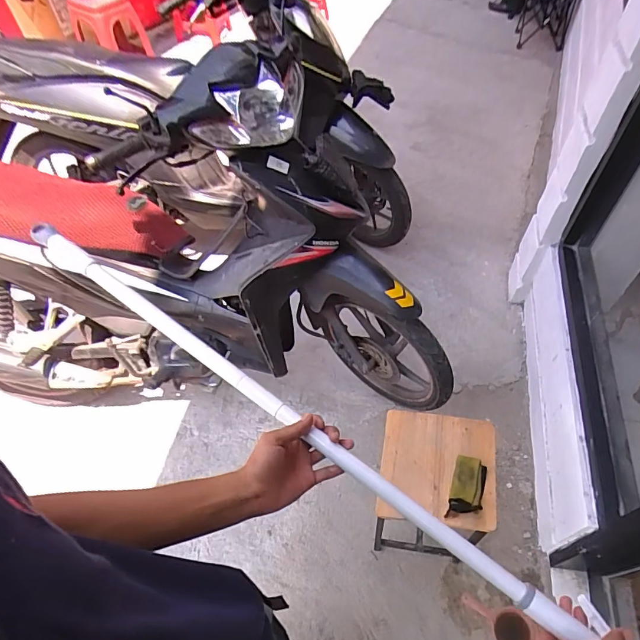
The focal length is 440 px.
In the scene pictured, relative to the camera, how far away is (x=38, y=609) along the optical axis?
19.6cm

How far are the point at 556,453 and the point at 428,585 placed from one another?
578mm

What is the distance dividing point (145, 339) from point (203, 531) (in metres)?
1.053

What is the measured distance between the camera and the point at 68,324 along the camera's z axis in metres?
1.426

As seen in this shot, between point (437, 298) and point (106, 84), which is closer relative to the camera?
point (106, 84)

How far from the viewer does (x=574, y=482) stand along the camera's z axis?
1085 mm

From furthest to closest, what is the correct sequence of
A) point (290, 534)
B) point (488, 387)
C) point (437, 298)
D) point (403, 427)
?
point (437, 298) > point (488, 387) > point (290, 534) > point (403, 427)

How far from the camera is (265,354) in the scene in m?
1.310

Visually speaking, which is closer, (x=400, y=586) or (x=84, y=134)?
(x=400, y=586)

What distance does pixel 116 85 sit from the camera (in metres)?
1.708

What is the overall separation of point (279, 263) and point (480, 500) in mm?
783

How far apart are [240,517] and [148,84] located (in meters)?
1.745

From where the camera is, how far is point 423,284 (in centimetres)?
198.1

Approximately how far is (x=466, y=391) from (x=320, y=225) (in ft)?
2.975

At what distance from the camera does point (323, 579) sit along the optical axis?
1.229 m

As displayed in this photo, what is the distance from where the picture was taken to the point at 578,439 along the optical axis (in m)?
1.121

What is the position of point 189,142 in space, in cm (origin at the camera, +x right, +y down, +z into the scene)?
(-27.4, -37.4, 107.7)

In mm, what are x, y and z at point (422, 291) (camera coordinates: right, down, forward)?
(473, -115, 1974)

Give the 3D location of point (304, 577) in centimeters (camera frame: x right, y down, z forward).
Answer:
(-4.8, 79.3, 123.9)

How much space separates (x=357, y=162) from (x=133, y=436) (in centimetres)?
135.3

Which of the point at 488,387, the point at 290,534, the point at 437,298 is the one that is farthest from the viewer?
the point at 437,298

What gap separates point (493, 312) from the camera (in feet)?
6.157
